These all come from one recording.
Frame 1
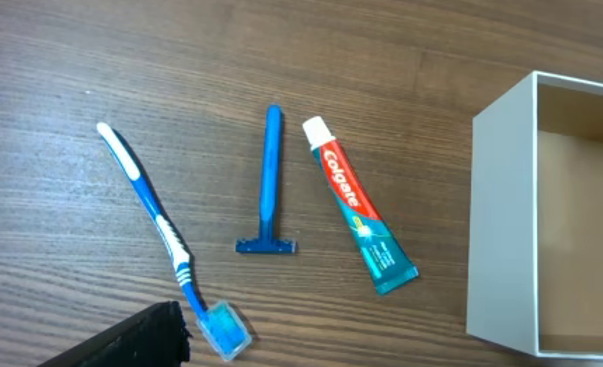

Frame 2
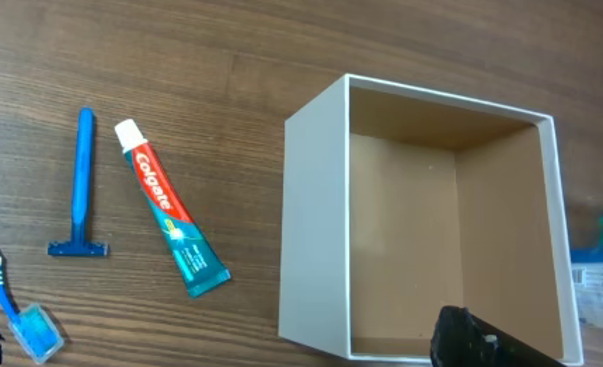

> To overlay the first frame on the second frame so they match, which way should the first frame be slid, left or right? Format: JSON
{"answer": "left"}
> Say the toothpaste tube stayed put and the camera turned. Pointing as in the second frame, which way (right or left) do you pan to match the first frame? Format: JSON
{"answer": "left"}
